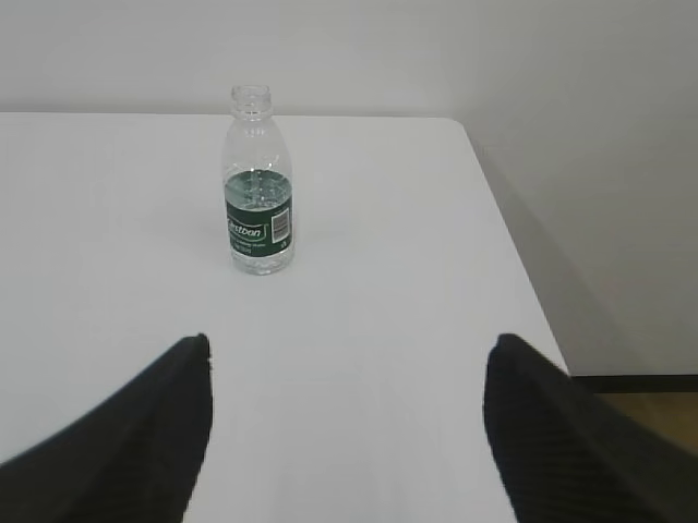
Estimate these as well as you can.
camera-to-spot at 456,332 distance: 44.5 centimeters
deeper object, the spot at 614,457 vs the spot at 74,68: the spot at 74,68
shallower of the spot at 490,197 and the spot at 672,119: the spot at 490,197
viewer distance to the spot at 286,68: 67.5 centimeters
